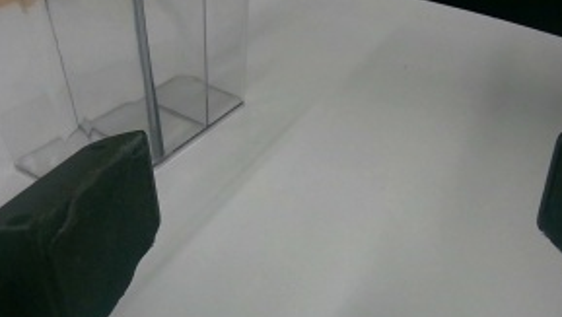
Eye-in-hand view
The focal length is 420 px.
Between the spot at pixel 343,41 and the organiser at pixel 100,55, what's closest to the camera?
The organiser at pixel 100,55 sits closer.
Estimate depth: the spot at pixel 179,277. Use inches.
That's 6.9 in.
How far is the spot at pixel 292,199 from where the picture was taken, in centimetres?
Roughly 21.7 cm.
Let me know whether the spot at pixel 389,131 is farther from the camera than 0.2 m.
Yes.
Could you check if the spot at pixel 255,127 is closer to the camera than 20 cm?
No.
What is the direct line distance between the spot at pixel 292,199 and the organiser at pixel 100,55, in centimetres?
The distance is about 10.8 cm.
